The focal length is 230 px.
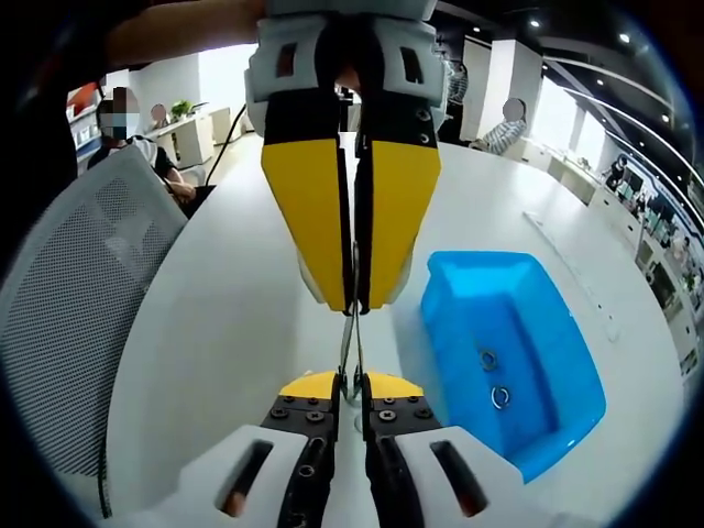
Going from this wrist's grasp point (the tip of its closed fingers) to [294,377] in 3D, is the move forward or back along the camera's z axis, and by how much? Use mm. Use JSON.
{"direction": "forward", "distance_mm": 18}

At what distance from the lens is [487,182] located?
0.439 metres

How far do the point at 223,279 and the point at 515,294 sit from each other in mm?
288

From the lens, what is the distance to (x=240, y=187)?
34.2cm

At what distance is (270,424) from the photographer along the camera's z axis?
0.200 feet

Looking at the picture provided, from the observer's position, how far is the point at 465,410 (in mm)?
106

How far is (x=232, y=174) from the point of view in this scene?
386mm

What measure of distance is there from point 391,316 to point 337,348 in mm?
52

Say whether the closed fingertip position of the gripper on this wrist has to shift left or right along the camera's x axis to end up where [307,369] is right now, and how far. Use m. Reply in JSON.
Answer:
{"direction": "left", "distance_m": 0.036}

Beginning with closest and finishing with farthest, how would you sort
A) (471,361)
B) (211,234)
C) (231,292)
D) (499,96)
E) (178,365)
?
(471,361)
(178,365)
(231,292)
(211,234)
(499,96)

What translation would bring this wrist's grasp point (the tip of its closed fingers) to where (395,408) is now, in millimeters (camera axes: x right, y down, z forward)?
(11, -10, -52)

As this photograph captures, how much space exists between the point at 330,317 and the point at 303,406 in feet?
0.355

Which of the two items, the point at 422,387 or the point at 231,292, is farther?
the point at 231,292

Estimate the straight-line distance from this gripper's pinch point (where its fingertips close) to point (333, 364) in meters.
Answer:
0.034

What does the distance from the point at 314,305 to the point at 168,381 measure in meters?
0.142

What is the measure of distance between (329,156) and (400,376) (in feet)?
0.480

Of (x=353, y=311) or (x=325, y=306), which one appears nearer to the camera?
(x=353, y=311)

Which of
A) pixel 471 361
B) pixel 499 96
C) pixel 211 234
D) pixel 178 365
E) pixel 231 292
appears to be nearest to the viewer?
pixel 471 361

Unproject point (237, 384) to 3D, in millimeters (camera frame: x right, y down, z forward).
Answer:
(-82, 81, 134)

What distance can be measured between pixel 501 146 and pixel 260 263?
2009 mm

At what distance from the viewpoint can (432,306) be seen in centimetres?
16.2

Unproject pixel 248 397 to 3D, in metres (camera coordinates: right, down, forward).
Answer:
(-0.072, 0.087, 0.129)

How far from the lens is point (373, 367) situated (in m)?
0.154

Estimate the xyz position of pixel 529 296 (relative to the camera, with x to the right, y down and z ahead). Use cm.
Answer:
(16.7, 2.6, 17.4)

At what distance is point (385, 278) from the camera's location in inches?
2.37

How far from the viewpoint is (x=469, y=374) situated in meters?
0.109

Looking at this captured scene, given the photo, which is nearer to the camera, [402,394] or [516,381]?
[402,394]
